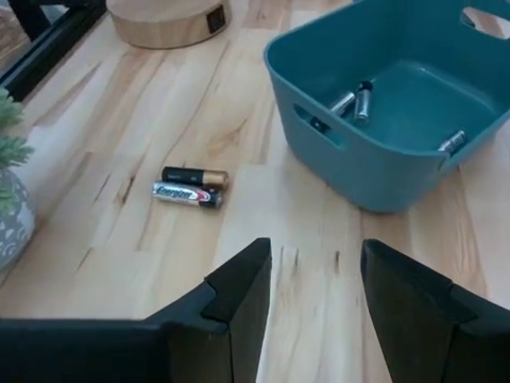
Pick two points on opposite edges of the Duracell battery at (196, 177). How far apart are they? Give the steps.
Actual size ≈ 5.0 cm
Edges: (161, 173), (229, 181)
Apparent size = sqrt((229 - 161)^2 + (181 - 173)^2) = 68 px
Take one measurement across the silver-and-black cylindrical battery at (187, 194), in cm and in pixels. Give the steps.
Actual size ≈ 5.2 cm
Edges: (152, 188), (221, 200)
Apparent size = sqrt((221 - 152)^2 + (200 - 188)^2) = 70 px
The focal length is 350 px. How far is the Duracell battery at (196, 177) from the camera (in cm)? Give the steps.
Distance from the camera = focal length * actual size / apparent size = 350 * 5.0 / 68 = 25.7 cm
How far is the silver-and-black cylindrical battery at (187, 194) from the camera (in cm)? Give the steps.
Distance from the camera = focal length * actual size / apparent size = 350 * 5.2 / 70 = 26.0 cm
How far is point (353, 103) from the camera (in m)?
0.30
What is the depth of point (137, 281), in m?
0.22
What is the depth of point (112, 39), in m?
0.39
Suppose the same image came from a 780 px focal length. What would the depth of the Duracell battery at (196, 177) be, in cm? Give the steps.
Distance from the camera = focal length * actual size / apparent size = 780 * 5.0 / 68 = 57.4 cm
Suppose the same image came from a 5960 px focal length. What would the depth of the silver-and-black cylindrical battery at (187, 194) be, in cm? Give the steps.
Distance from the camera = focal length * actual size / apparent size = 5960 * 5.2 / 70 = 442.7 cm
